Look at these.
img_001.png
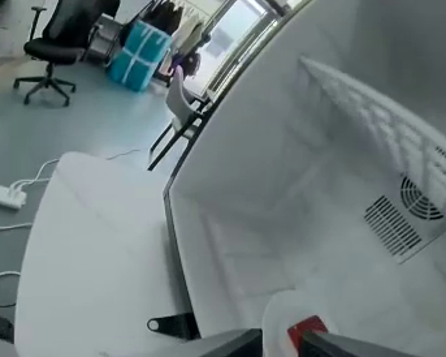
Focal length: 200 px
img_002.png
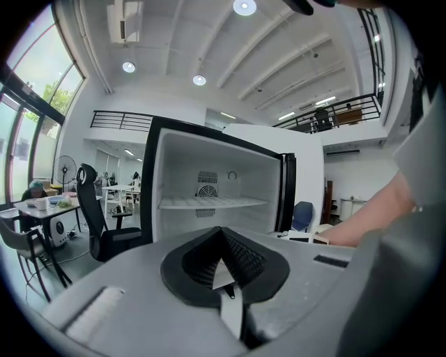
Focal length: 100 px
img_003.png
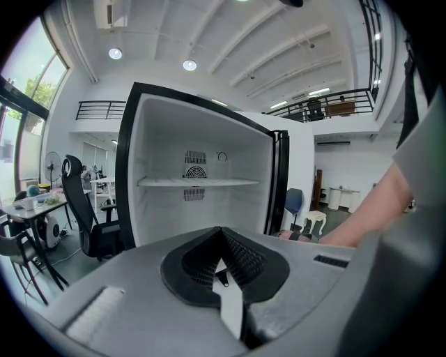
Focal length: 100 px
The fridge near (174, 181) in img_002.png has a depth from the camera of 14.7 inches.
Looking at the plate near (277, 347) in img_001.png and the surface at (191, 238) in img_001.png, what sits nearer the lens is the plate near (277, 347) in img_001.png.
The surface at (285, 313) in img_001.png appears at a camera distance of 8.2 inches.
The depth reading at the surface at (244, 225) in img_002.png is 18.3 inches.
